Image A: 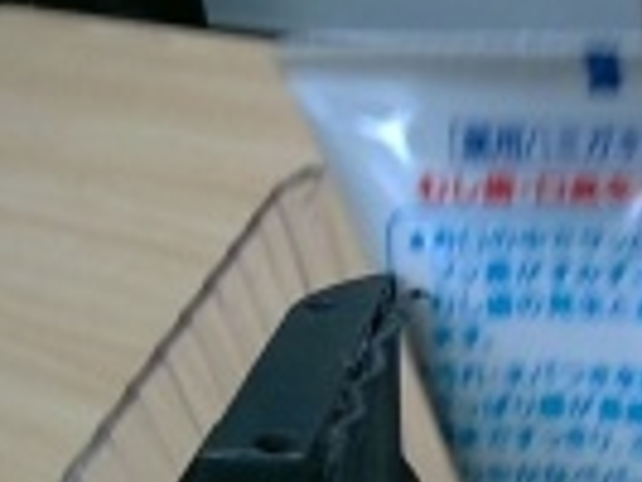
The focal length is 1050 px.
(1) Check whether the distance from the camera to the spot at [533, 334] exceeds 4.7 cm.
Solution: yes
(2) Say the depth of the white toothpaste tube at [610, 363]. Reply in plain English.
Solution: Around 8.9 cm.
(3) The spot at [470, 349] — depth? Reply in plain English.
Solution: Looks like 9.4 cm.
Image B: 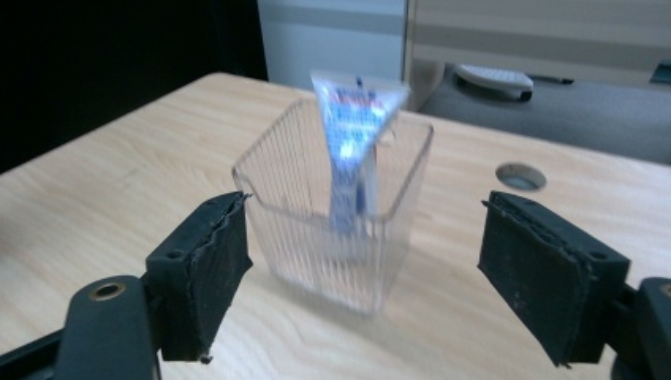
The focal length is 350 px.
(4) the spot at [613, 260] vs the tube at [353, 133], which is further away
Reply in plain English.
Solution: The tube at [353, 133] is the more distant one.
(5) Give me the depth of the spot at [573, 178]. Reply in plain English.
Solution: 36.1 cm or so.
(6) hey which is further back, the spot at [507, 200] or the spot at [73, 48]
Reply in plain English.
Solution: Probably the spot at [73, 48].
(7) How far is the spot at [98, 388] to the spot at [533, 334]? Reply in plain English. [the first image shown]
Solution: Looks like 23.3 cm.
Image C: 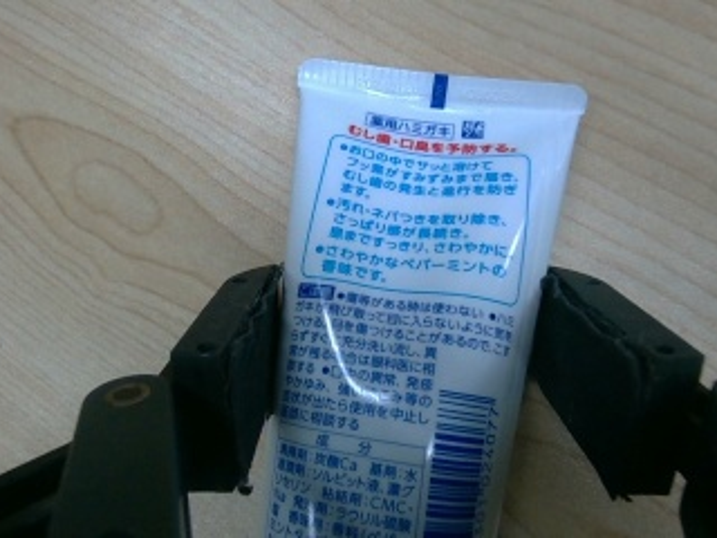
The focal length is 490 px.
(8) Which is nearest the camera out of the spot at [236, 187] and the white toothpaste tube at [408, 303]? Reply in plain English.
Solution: the white toothpaste tube at [408, 303]
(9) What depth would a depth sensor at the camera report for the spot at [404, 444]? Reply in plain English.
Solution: I'd say 8.2 cm.
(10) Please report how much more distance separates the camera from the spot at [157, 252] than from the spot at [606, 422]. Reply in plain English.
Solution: My estimate is 4.3 cm.
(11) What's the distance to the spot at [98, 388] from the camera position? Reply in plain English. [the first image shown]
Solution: It's about 30.8 cm away.
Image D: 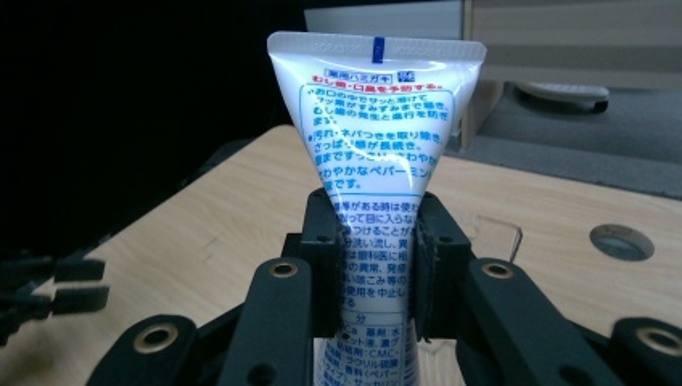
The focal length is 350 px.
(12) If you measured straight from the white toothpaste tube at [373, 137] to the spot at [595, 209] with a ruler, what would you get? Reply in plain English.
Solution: Estimated: 39.1 cm.
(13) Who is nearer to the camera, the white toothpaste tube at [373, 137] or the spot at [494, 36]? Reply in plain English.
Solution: The nearer one is the white toothpaste tube at [373, 137].
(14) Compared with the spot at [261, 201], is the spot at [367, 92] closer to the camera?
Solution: yes
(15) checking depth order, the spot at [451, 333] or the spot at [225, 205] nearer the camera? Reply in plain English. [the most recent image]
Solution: The closer one is the spot at [451, 333].
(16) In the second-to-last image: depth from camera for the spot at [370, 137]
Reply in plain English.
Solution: Approximately 10.1 cm.
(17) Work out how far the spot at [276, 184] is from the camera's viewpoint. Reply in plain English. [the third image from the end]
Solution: It's 28.9 cm away.
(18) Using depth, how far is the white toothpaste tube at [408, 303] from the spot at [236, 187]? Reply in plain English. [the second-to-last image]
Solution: Looks like 5.1 cm.
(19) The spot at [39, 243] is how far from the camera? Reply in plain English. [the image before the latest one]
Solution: Somewhere near 11.6 cm.
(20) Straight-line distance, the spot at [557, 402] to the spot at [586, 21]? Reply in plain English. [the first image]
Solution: It comes to 133.5 cm.
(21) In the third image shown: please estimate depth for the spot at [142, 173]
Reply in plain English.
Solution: The spot at [142, 173] sits about 11.4 cm away.
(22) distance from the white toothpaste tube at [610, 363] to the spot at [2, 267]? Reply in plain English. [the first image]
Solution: Looks like 30.7 cm.
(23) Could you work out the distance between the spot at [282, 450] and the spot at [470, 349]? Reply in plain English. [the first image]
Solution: Straight line: 2.6 cm.
